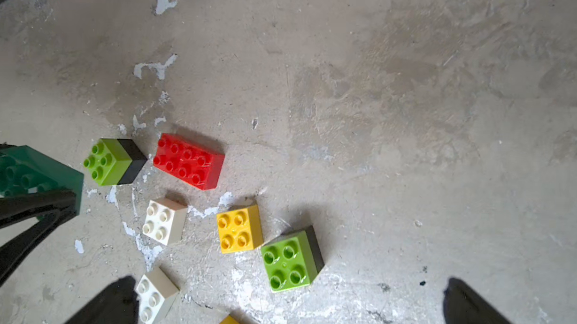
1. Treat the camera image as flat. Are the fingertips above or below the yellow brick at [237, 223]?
In the camera image, the fingertips are below the yellow brick at [237, 223].
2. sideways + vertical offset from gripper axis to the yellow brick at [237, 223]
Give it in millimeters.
It's 40mm left and 104mm down in the gripper's frame.
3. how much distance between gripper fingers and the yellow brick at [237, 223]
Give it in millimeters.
177mm from the fingertips.
